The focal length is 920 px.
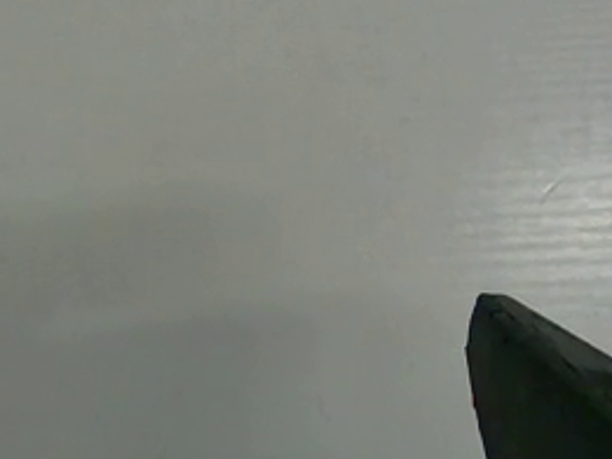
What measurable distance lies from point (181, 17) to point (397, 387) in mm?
120

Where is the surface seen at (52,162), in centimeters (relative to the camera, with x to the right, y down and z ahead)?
(-7.3, -1.9, 26.0)

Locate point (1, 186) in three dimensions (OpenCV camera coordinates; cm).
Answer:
(-8.9, -1.3, 26.1)

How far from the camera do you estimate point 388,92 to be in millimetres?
253

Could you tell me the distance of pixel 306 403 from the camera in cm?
25.2

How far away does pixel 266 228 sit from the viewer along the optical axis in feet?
0.835

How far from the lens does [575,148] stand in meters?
0.249

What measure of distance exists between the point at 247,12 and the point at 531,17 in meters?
0.078

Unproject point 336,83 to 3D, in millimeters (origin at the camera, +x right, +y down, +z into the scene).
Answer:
(8, -41, 255)

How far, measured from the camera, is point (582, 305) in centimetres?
24.7

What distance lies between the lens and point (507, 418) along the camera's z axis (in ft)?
0.425

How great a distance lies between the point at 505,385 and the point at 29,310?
16.7 centimetres

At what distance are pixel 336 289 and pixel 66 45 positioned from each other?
4.12 inches

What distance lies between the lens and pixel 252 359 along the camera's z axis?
0.832 feet

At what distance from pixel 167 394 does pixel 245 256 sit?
0.044m

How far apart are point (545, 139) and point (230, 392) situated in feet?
0.359

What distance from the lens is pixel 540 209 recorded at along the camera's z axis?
0.249 m

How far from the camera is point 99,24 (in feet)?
0.855
